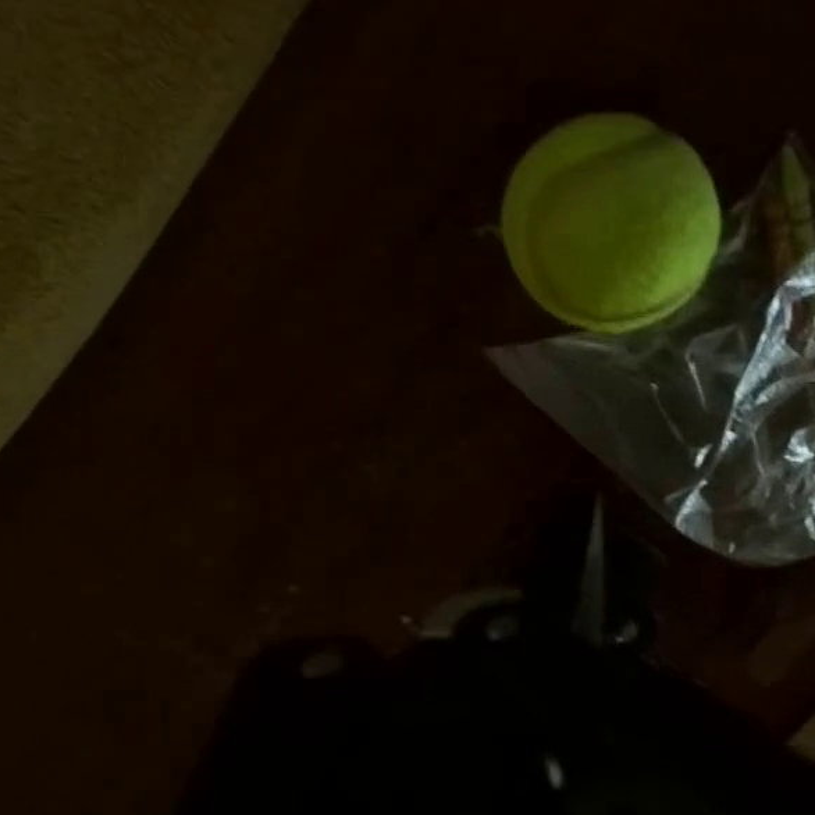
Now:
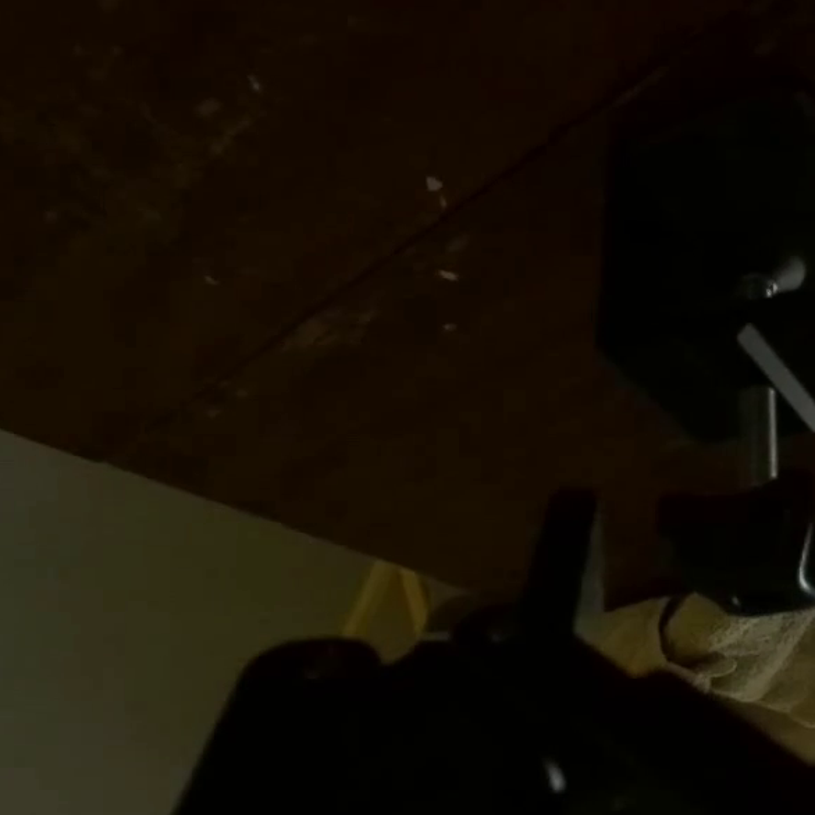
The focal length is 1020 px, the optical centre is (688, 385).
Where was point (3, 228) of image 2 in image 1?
[139, 707]
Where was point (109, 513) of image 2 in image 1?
out of view
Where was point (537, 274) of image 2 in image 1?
hidden
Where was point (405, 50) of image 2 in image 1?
[384, 549]
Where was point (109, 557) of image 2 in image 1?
out of view
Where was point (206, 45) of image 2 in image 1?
[270, 571]
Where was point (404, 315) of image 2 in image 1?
hidden
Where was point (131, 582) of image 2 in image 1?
out of view
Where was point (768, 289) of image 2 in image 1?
[612, 642]
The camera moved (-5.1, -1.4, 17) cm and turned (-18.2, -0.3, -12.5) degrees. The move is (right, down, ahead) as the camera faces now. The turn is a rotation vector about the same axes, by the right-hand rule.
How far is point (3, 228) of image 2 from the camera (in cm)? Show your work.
Match in image 1: (139, 707)
Lens distortion: small
With the camera's turn undone = (139, 707) rotated by (18.2, 0.3, 12.5) degrees = (142, 255)
Parallax in x = 142 - 3 = 139 px
Pixels from centre = 142 - 688 = -546 px
Depth = (focal length * move right - pixels from centre * move ahead) / parallax = (1020 * (-5.1) - (-546) * 17) / 139 = (-5202 - (-9282)) / 139 = 4080 / 139 = 29.4 cm
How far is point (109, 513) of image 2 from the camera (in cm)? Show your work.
Match in image 1: out of view, so can't triangulate
Estimated depth ≈ 140.7 cm
